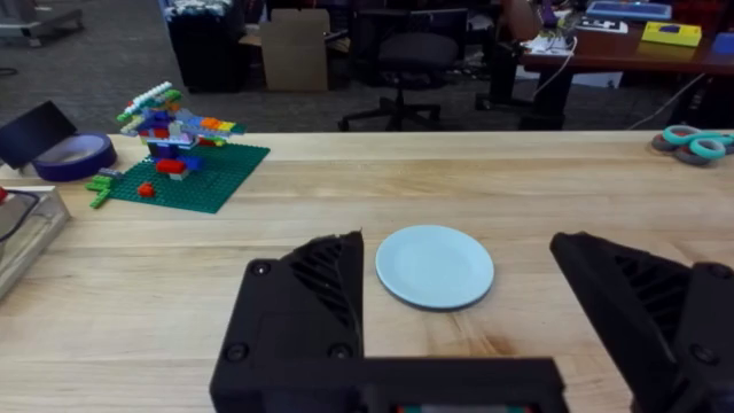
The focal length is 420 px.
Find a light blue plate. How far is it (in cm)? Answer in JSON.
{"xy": [434, 263], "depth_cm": 41.7}
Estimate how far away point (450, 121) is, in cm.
272.1
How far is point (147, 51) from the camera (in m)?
4.087
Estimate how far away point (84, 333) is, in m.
0.356
